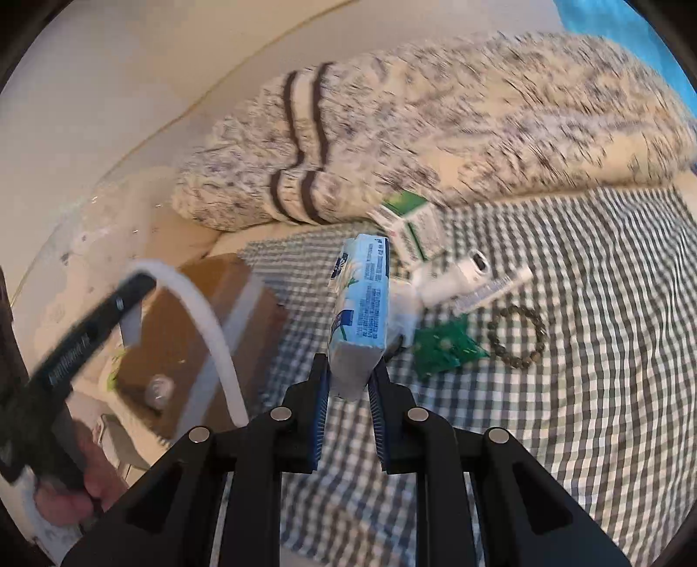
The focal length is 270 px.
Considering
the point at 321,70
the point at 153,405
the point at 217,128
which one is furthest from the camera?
the point at 217,128

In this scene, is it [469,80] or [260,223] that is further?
[260,223]

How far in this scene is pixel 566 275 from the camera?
0.264 meters

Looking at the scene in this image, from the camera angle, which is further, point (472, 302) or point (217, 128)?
point (217, 128)

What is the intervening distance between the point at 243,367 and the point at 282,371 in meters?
0.065

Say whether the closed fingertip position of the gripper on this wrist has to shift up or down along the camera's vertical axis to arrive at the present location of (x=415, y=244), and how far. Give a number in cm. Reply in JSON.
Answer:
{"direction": "up", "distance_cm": 10.5}

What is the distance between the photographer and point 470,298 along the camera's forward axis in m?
0.321

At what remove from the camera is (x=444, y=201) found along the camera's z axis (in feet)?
1.429

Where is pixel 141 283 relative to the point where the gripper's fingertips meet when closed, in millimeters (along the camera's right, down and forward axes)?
(-144, -43, 16)

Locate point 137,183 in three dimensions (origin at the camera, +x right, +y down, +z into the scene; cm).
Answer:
(-111.1, -57.5, 100.1)

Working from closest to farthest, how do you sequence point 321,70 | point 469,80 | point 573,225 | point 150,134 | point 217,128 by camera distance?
point 573,225 < point 469,80 < point 321,70 < point 217,128 < point 150,134

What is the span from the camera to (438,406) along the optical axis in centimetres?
26.1

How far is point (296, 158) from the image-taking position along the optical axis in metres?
0.733

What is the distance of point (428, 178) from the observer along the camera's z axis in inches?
17.02

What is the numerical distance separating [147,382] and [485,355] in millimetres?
551

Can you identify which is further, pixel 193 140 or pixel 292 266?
pixel 193 140

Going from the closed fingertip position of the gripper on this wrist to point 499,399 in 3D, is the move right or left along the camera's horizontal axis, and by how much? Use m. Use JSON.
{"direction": "right", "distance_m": 0.156}

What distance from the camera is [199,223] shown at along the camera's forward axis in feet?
2.808

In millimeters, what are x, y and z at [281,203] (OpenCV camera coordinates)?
(-156, -208, 592)

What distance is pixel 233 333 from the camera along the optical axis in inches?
13.42

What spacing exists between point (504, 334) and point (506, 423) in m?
0.105

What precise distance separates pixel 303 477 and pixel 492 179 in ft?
1.717

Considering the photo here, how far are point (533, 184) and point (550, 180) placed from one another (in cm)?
3.4

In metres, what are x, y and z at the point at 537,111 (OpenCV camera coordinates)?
(0.381, -0.364, 0.346)

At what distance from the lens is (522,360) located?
24.5cm

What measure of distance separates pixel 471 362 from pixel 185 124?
1919mm

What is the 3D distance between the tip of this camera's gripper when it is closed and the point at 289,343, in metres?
0.312
